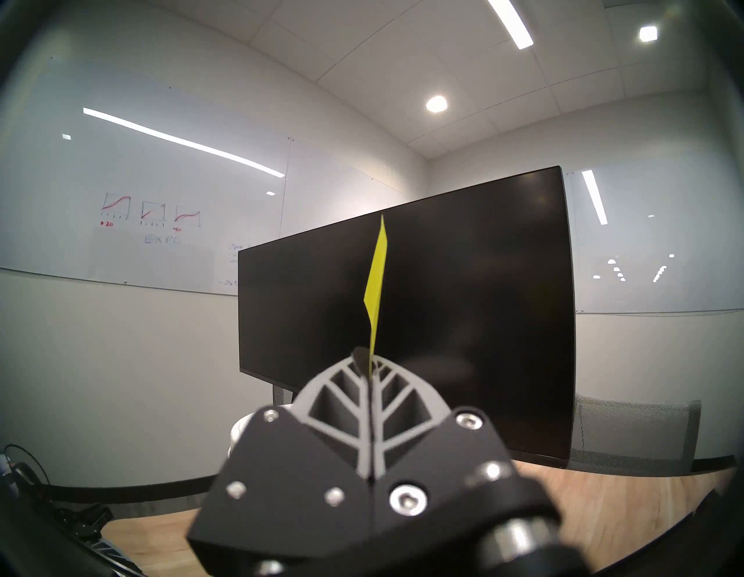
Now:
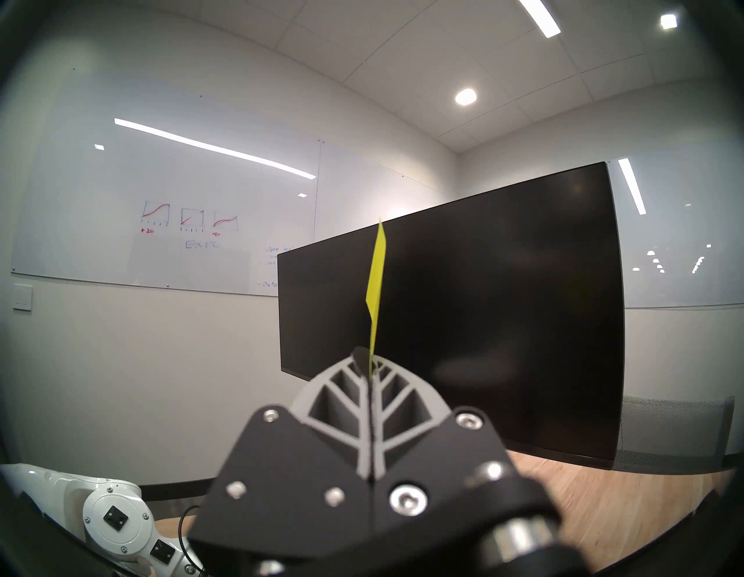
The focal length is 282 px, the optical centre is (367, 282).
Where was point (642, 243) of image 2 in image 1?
[602, 252]
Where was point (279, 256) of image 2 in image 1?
[240, 253]
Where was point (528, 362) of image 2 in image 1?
[484, 361]
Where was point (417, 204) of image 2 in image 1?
[386, 205]
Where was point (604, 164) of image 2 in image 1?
[558, 169]
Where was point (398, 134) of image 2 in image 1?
[369, 137]
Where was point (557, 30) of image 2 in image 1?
[530, 42]
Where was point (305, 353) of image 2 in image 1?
[266, 354]
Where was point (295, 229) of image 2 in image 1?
[260, 227]
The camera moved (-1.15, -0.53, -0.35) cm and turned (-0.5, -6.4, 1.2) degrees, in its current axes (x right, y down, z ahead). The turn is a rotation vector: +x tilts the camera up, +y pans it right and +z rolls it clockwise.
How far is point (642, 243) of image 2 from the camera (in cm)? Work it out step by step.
Same point in image 1: (602, 252)
Lens distortion: too large to triangulate
Estimated depth ≈ 182.6 cm
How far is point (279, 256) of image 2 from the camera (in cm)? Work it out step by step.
Same point in image 1: (240, 253)
Lens distortion: small
With the camera's turn undone = (240, 253) rotated by (0.5, 6.4, -1.2) degrees = (276, 254)
Disparity in x = 276 − 279 = -3 px, too small to triangulate
Estimated depth ≈ 85.4 cm
